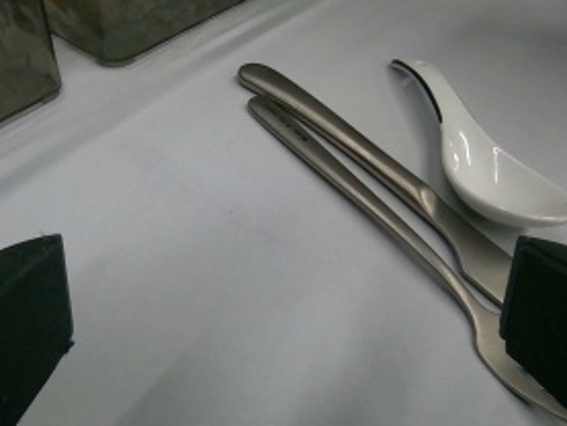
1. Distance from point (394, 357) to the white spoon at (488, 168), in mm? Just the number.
96
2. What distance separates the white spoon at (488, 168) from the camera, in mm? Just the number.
190
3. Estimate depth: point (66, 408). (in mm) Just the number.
108
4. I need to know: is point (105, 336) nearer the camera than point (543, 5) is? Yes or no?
yes
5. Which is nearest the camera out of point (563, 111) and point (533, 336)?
point (533, 336)
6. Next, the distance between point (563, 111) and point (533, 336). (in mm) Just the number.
212
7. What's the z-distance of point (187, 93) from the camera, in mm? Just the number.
208
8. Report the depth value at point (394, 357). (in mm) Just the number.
135
